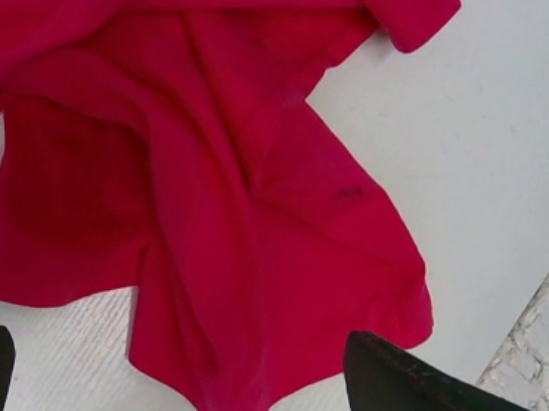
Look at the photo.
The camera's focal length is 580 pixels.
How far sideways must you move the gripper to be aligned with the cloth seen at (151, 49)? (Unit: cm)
1.4 left
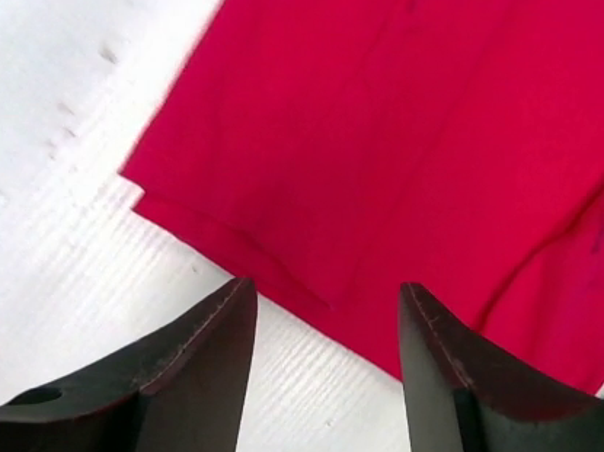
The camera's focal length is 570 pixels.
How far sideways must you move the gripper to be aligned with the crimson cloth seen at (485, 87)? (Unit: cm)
7.0 right
